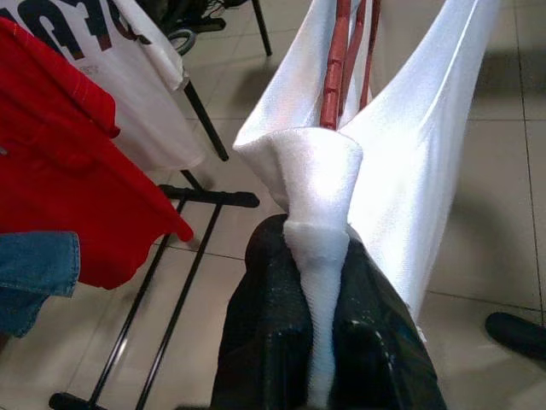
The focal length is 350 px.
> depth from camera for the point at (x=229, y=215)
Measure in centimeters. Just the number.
106.3
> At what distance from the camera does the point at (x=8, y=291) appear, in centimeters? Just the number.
48.8
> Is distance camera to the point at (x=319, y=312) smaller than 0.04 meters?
no
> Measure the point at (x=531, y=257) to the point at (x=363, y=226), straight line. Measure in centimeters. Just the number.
90.9
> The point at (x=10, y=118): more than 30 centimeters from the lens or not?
yes
